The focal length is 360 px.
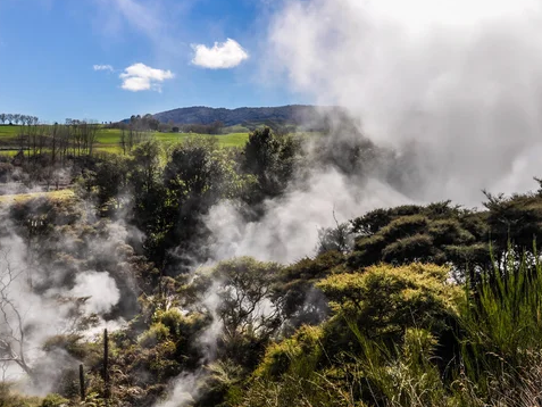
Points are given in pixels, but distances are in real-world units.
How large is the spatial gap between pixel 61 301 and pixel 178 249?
30.8 ft

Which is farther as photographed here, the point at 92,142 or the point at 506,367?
the point at 92,142

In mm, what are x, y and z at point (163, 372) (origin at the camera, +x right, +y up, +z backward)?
(-4183, -6562, -14231)

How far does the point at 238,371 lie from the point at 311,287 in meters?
3.78

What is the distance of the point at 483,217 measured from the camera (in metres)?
13.6

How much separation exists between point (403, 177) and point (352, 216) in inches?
449

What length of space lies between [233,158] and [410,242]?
83.2ft

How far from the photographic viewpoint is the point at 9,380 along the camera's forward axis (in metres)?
13.9

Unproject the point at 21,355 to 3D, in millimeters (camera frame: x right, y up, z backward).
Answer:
(-9386, -5702, -14006)

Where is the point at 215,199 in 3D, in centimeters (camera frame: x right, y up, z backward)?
(-449, 34, -2937)

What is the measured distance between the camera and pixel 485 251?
10672 millimetres

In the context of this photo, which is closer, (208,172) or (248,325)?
(248,325)

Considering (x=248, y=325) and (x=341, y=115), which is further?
(x=341, y=115)

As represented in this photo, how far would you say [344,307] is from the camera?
8343 mm

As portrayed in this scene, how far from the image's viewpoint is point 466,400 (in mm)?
1867

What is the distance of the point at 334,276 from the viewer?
30.2 feet

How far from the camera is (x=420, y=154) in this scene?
32.5 m

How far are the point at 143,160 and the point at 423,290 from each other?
27409 mm

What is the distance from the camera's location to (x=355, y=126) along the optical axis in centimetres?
3621

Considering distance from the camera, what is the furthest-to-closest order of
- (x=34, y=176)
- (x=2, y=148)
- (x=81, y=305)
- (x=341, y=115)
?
(x=2, y=148) → (x=34, y=176) → (x=341, y=115) → (x=81, y=305)

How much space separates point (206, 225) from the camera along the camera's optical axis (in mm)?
27433

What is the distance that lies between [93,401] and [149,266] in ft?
35.6

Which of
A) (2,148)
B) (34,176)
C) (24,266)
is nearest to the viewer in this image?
(24,266)
